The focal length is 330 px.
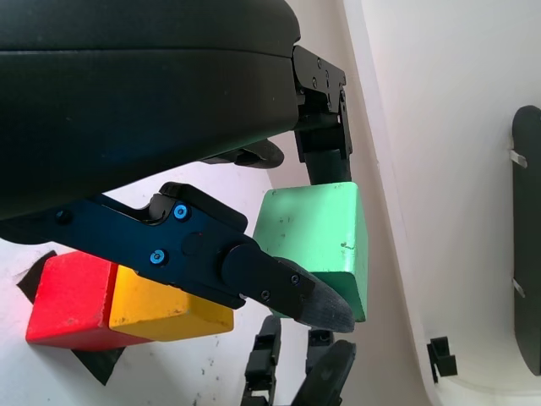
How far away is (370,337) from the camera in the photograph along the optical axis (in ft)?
2.580

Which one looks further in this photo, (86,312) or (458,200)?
(458,200)

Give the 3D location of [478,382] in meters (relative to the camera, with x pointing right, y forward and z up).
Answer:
(0.526, 0.828, -0.461)

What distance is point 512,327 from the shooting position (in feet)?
2.405

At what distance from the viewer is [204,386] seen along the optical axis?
0.938 feet

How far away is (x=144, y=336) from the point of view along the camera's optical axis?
16.9cm

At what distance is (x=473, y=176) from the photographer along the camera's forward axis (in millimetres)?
583

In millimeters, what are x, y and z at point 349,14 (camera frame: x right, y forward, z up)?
(111, 459, 258)

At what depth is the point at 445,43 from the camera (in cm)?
49.3

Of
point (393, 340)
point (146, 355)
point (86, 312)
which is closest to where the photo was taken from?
point (86, 312)

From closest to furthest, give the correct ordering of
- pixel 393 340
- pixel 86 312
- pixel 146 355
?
pixel 86 312, pixel 146 355, pixel 393 340

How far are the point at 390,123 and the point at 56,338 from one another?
0.535 meters

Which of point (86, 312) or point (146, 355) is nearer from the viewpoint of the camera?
point (86, 312)

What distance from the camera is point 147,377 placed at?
0.769 ft

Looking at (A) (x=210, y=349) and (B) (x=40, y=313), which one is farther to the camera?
(A) (x=210, y=349)

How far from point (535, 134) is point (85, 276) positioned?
599mm

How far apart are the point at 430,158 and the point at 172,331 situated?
1.787ft

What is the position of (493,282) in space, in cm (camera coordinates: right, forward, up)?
(46.4, 68.2, -17.2)

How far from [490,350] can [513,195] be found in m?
0.415

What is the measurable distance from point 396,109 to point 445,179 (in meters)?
0.162

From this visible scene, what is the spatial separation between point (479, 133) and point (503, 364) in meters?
0.601

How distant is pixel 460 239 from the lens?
64.5cm

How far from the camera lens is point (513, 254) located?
0.642 metres
